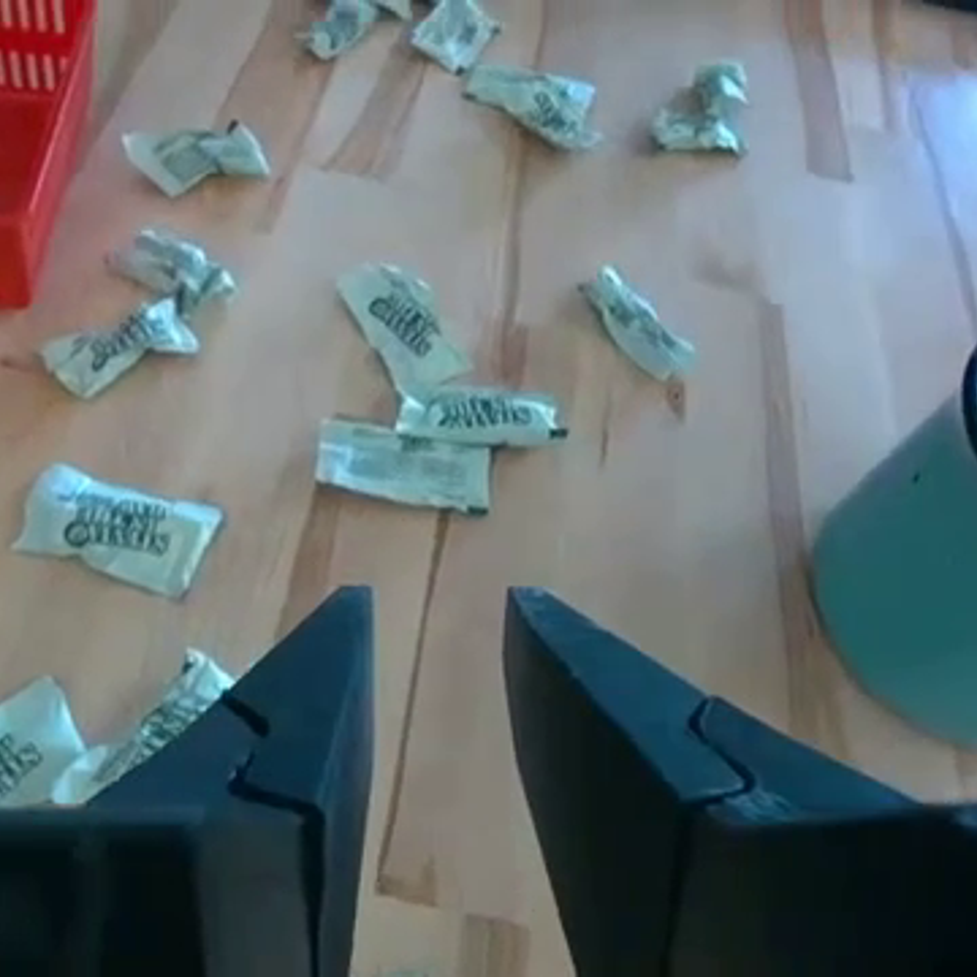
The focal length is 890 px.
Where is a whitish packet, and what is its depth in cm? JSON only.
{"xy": [137, 533], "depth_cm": 28.1}
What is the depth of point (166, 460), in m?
0.301
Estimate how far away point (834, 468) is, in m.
0.336
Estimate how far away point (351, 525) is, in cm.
29.7
